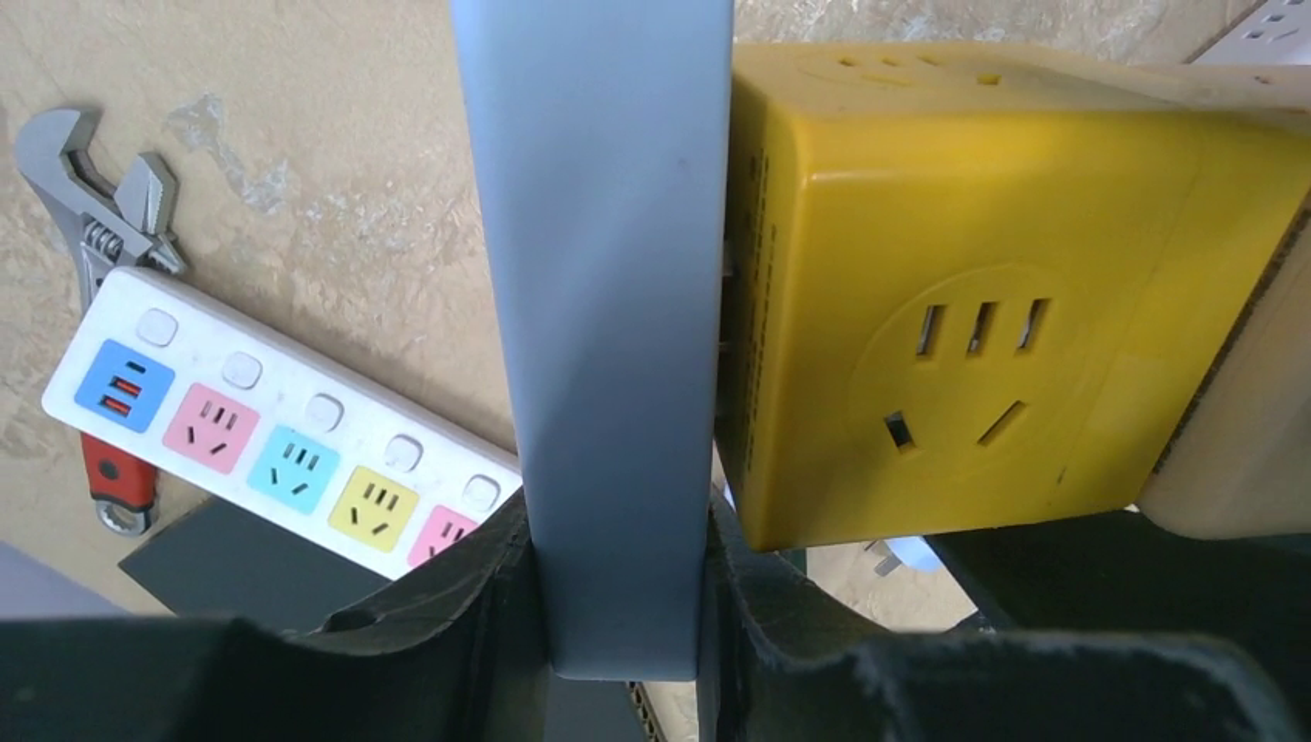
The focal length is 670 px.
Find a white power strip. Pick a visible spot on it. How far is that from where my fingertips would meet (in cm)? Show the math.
Where the fingertips would meet: at (629, 486), depth ≈ 14.8 cm
White power strip: at (203, 393), depth ≈ 30.9 cm
Forward = object depth - fingertip depth = 30.9 - 14.8 = 16.1 cm
Right of the fingertips ≈ -20.9 cm
Down from the fingertips ≈ -1.6 cm
Total distance = √(forward² + right² + down²) = √(16.1² + (-20.9)² + (-1.6)²) = 26.4 cm
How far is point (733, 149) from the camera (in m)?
0.077
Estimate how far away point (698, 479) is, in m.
0.091
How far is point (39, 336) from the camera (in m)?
0.357
